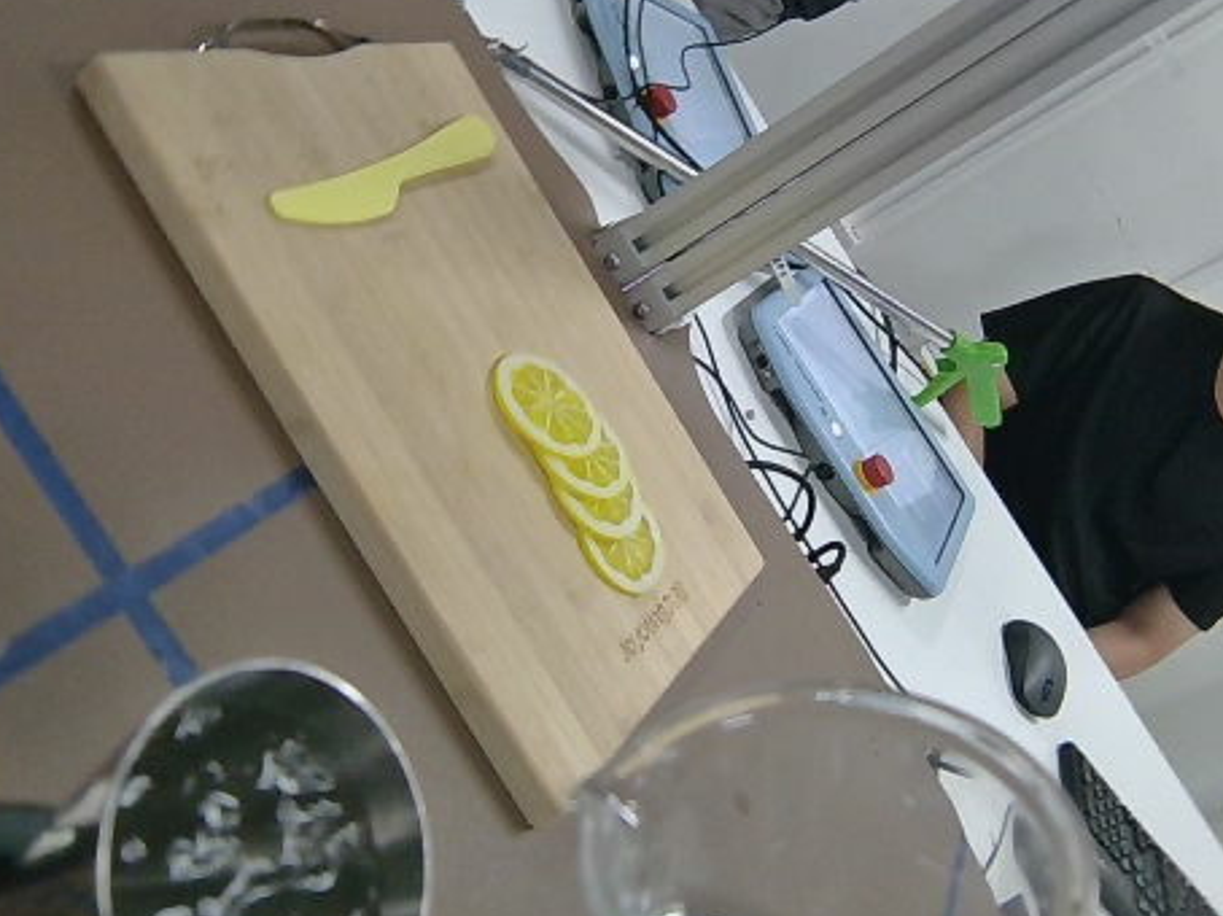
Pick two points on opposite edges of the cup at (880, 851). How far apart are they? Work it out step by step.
Real size ≈ 5.2 cm
Edges: (580, 851), (1089, 851)
Apparent size = 1089 − 580 = 509 px
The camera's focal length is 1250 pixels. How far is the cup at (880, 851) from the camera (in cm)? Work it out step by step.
Depth = focal length × real size ÷ apparent size = 1250 × 5.2 ÷ 509 = 12.8 cm
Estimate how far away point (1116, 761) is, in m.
1.120
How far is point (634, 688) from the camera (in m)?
0.536
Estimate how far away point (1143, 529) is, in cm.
164.2
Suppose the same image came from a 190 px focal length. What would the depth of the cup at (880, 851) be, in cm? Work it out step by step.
Depth = focal length × real size ÷ apparent size = 190 × 5.2 ÷ 509 = 1.9 cm
